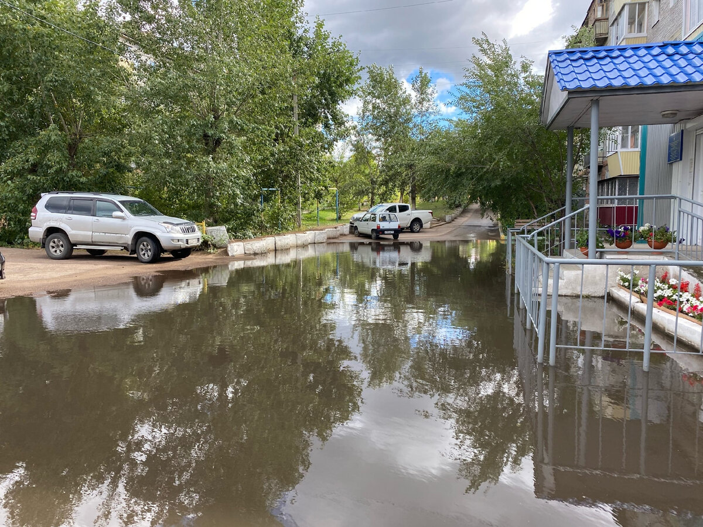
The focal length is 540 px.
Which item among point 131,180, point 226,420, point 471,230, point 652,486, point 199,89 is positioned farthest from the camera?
point 471,230

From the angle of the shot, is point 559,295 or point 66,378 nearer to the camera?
point 66,378

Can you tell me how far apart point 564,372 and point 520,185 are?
1407 centimetres

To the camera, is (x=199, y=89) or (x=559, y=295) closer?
(x=559, y=295)

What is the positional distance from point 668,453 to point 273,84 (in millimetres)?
20373

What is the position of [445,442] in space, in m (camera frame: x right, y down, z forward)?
(0.74, 1.42, 4.27)

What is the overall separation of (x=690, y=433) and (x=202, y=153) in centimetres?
1803

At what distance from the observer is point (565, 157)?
17.8 meters

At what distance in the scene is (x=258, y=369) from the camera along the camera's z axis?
607cm

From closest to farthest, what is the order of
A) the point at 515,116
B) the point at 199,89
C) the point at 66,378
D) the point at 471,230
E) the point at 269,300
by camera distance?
the point at 66,378 → the point at 269,300 → the point at 515,116 → the point at 199,89 → the point at 471,230

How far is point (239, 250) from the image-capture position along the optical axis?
758 inches

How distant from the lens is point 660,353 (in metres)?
6.59

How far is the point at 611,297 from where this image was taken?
402 inches

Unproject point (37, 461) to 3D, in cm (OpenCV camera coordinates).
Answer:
(-229, 144, 395)

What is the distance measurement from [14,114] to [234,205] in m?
9.02

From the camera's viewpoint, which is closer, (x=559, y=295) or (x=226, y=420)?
(x=226, y=420)

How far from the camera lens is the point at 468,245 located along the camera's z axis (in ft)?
82.5

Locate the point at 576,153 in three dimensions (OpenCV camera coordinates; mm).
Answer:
(7210, -3516, 17328)

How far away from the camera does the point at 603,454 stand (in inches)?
160

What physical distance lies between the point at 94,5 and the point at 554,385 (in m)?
22.0

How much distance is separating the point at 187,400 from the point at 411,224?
29.8 m

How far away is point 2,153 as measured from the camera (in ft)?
68.4

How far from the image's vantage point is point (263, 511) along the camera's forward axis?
3324 millimetres
